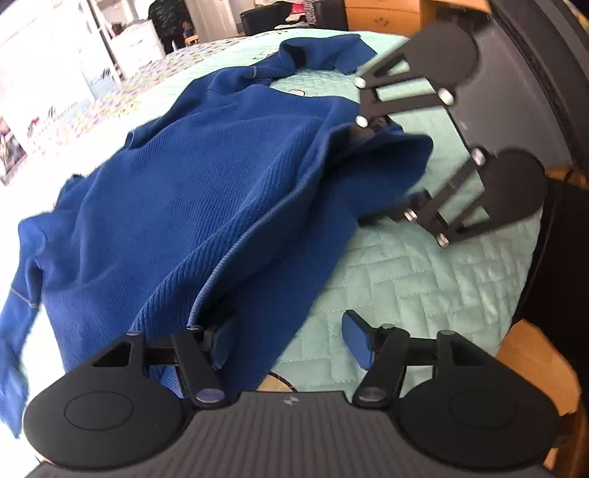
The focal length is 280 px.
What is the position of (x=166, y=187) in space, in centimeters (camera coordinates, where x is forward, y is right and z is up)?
(24.2, -12.0, 6.0)

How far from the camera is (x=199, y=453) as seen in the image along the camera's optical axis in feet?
0.140

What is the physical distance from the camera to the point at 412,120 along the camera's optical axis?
257mm

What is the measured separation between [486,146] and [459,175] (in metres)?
0.027

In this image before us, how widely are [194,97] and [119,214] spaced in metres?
0.246

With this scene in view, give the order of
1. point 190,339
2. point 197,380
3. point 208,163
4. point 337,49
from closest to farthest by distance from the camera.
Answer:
point 197,380 < point 190,339 < point 208,163 < point 337,49

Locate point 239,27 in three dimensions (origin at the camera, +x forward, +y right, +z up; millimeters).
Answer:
(1809, -441, 1964)

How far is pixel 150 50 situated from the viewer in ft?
5.244

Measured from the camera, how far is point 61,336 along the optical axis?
0.537ft

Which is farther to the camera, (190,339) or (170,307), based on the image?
(170,307)

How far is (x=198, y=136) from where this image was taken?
0.911ft

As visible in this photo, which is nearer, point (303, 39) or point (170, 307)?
point (170, 307)

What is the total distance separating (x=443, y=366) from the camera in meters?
0.069

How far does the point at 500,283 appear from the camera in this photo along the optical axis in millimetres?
147

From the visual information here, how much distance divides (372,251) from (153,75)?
43.06 inches

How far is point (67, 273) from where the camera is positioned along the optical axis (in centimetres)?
21.2

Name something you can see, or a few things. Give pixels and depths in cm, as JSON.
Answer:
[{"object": "pale mint quilted bedspread", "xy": [416, 294], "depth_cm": 15.8}, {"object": "royal-blue ribbed knit sweater", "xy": [206, 191], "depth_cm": 22.3}]

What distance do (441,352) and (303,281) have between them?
0.106m
